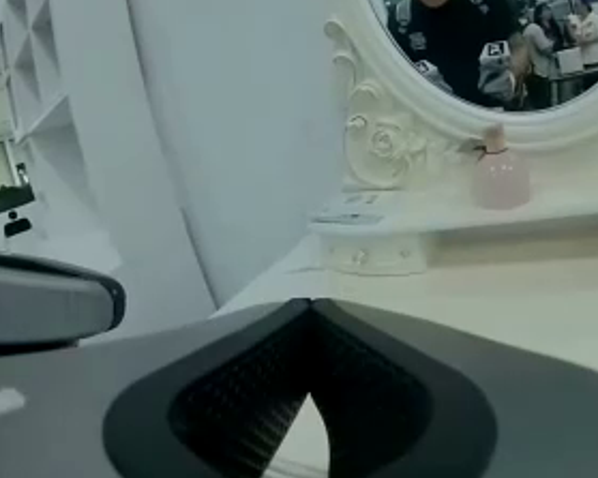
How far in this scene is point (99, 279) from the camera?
149mm

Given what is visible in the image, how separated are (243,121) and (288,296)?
0.429 metres

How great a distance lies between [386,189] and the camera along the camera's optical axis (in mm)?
553

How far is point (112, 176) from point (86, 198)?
0.696 metres

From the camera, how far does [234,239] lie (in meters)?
0.946

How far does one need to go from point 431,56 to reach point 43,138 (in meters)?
1.520

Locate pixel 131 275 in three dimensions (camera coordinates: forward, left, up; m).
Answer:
(0.916, 0.480, -0.121)

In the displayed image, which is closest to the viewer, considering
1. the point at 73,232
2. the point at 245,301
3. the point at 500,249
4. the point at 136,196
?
the point at 500,249

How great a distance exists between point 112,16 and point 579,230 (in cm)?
123.6

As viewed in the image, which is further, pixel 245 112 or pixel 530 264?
pixel 245 112

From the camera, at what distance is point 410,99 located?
1.463 ft

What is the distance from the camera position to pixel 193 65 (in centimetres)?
74.0

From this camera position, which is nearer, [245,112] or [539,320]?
[539,320]

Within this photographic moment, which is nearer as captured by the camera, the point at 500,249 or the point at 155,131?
the point at 500,249

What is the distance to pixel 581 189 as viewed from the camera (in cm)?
33.5

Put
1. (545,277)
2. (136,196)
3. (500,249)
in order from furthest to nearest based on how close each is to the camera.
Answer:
(136,196)
(500,249)
(545,277)

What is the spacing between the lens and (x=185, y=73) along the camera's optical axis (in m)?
0.773

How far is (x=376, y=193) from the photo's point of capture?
545mm

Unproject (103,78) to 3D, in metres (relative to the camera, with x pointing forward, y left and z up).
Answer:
(0.775, 0.571, 0.424)

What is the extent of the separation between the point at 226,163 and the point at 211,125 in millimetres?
109

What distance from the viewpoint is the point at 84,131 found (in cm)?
76.2

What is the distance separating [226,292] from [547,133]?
999mm

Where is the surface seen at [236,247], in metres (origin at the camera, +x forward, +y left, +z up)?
(0.959, 0.180, -0.028)
